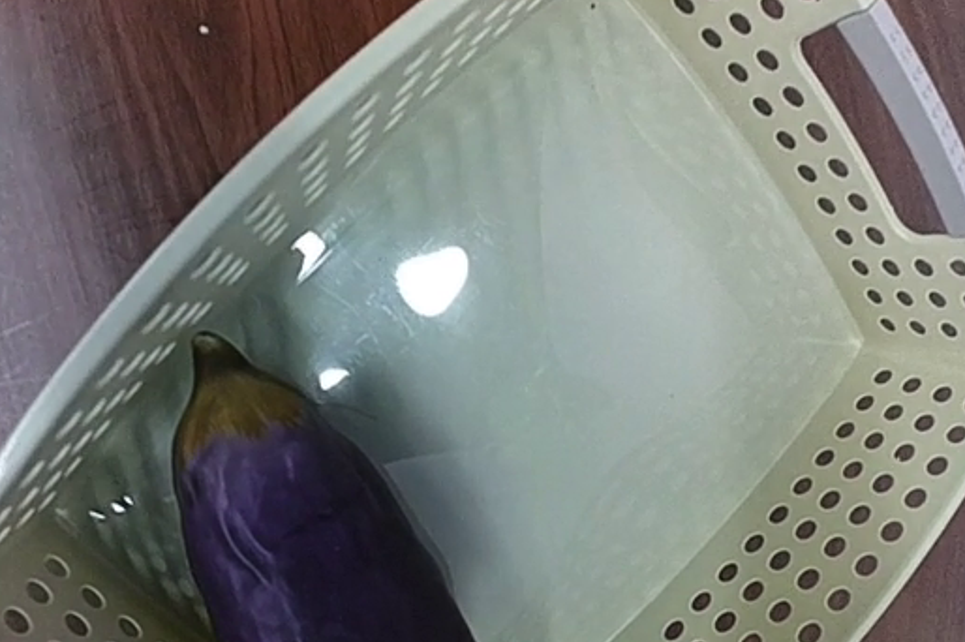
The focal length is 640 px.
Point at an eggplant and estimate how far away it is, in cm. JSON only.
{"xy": [327, 603], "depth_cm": 14.7}
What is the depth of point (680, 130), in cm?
19.8
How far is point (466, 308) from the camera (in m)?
0.20
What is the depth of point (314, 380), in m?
0.19
